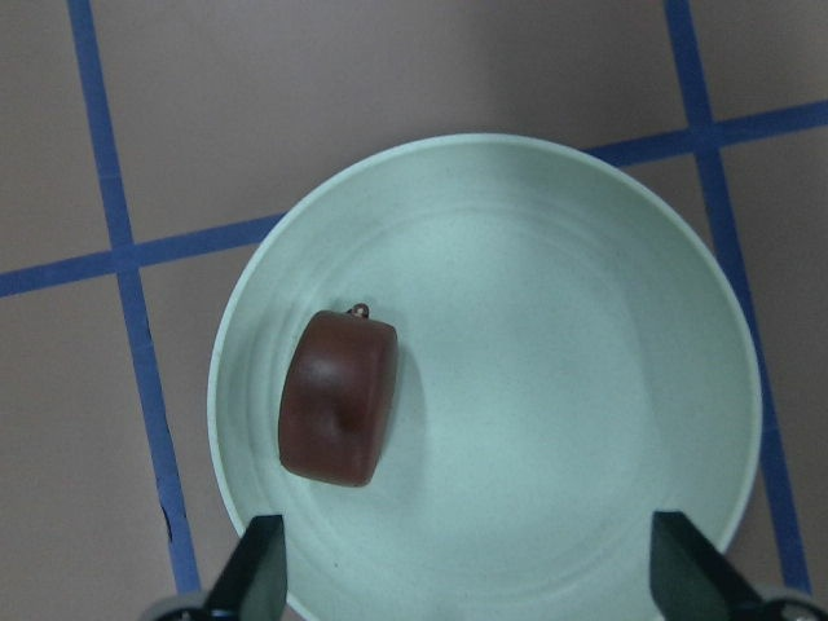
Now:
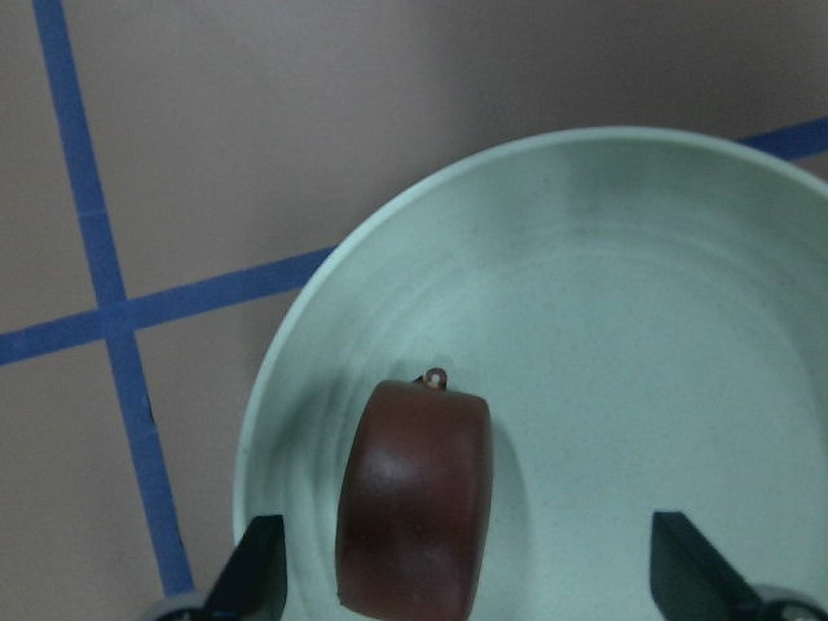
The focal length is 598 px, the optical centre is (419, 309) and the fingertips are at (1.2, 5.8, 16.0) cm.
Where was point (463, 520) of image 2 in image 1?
[367, 405]
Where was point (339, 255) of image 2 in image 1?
[291, 217]
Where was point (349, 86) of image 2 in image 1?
[309, 89]
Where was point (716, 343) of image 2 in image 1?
[569, 297]
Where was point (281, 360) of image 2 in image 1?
[246, 291]
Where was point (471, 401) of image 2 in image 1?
[382, 327]
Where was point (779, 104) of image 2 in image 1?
[624, 123]
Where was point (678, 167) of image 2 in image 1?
[541, 166]
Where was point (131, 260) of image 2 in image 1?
[138, 214]
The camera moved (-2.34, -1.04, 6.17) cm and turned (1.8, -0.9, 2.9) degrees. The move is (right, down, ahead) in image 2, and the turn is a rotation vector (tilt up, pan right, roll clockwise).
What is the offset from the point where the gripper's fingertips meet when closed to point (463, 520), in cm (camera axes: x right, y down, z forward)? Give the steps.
Match in image 1: (367, 405)
Lens distortion: small
Without the rotation = (367, 405) rotated by (-1.8, 0.9, -2.9) degrees = (382, 427)
Parallax in y = 427 − 520 = -93 px
Pixels from centre = 427 − 309 = 118 px
Depth = (focal length × move down − pixels from centre × move ahead) / parallax = (598 × (-1.04) − 118 × 6.17) / (-93) = (-621.92 − 728.06) / (-93) = -1349.98 / (-93) = 14.5 cm
Right of the camera = (x − centre x) × depth / focal length = (463 − 419) × 14.5 / 598 = 1.1 cm
Down from the camera = (y − centre y) × depth / focal length = (520 − 309) × 14.5 / 598 = 5.1 cm
Offset = (right, down, depth) − fingertips = (1.1, 5.1, 14.5) − (1.2, 5.8, 16.0) = (-0.1, -0.7, -1.5) cm
Between the fingers? yes
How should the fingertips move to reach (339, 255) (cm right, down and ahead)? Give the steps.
Match in image 1: (291, 217)
Lens distortion: small
Without the rotation = (291, 217) rotated by (-1.8, 0.9, -2.9) degrees = (297, 243)
Parallax in x = 297 − 339 = -42 px
Pixels from centre = 297 − 419 = -122 px
Depth = (focal length × move right − pixels from centre × move ahead) / parallax = (598 × (-2.34) − (-122) × 6.17) / (-42) = (-1399.32 − (-752.74)) / (-42) = -646.58 / (-42) = 15.4 cm
Right of the camera = (x − centre x) × depth / focal length = (339 − 419) × 15.4 / 598 = -2.1 cm
Down from the camera = (y − centre y) × depth / focal length = (255 − 309) × 15.4 / 598 = -1.4 cm
Offset = (right, down, depth) − fingertips = (-2.1, -1.4, 15.4) − (1.2, 5.8, 16.0) = (-3.3, -7.2, -0.6) cm
Between the fingers? no
